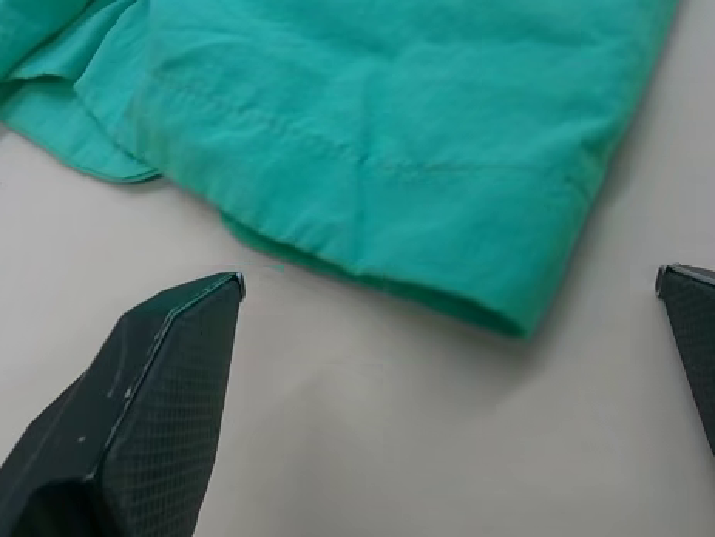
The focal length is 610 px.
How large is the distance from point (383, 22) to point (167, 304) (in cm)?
7.9

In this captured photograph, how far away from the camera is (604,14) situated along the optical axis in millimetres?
105

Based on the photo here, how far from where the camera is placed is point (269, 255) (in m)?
0.130

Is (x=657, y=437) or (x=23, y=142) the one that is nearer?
(x=657, y=437)

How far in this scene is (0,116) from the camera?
19.0 centimetres

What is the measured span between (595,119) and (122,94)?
0.383 feet

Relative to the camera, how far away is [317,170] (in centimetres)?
11.1

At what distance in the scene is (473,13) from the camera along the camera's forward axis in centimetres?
11.6

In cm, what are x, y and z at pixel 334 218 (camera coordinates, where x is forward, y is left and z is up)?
(10.7, 0.4, 0.9)

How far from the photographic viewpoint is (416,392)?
4.20 inches

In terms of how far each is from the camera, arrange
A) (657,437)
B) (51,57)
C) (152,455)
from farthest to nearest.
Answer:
(51,57) → (657,437) → (152,455)

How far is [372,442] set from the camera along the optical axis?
0.106m

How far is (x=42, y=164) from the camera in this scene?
19.6cm

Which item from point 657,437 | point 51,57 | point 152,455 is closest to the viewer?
point 152,455

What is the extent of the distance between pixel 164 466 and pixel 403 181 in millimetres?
58

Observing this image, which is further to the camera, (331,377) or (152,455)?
(331,377)

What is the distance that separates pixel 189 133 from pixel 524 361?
7.9 cm

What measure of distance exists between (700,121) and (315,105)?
2.70 inches

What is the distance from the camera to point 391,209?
0.104 meters

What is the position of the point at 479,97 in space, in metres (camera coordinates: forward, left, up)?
(0.105, -0.021, 0.030)

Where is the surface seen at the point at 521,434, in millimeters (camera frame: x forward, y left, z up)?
(99, -27, -27)

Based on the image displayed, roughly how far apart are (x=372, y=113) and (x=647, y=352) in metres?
0.062

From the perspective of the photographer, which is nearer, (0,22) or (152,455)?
(152,455)
